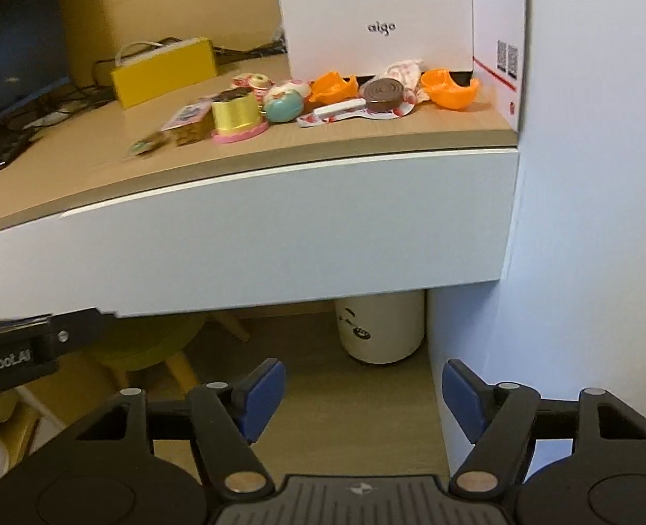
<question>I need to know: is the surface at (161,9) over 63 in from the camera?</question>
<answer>no</answer>
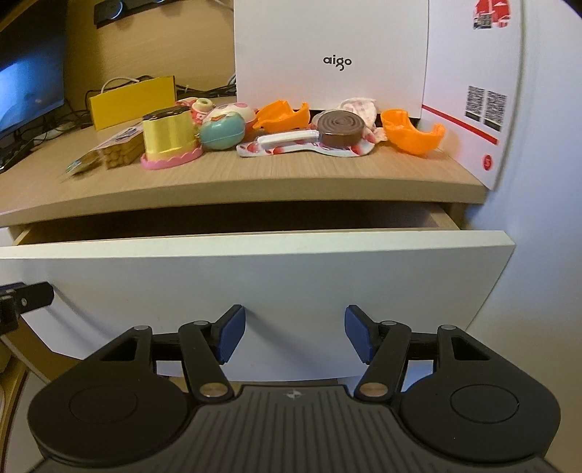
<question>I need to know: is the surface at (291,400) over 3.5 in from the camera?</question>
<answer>no</answer>
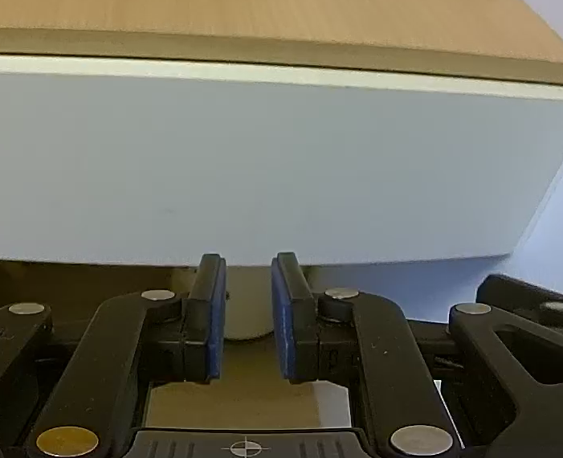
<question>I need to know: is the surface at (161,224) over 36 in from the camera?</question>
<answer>no</answer>
